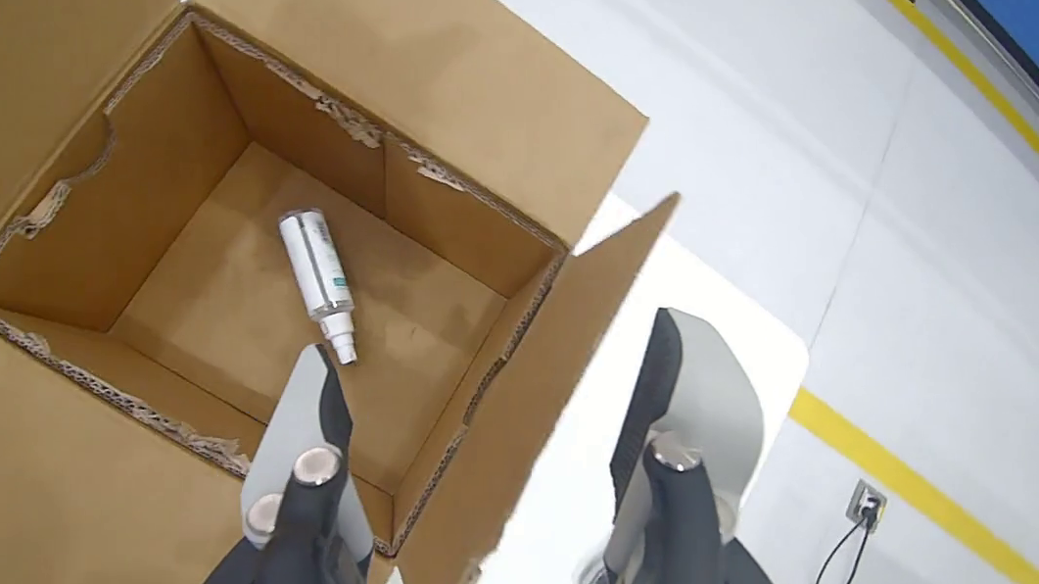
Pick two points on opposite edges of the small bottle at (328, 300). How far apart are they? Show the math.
True size ≈ 13.8 cm
Edges: (297, 211), (350, 363)
Size in the image = √((350 − 297)² + (363 − 211)²) = 161 px
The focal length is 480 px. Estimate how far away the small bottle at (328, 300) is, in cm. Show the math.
Depth = focal length × true size ÷ size in the image = 480 × 13.8 ÷ 161 = 41.1 cm
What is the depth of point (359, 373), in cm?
43.1
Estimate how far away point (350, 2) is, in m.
0.310
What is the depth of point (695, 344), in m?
0.101
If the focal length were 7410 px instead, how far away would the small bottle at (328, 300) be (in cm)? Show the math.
Depth = focal length × true size ÷ size in the image = 7410 × 13.8 ÷ 161 = 635.1 cm
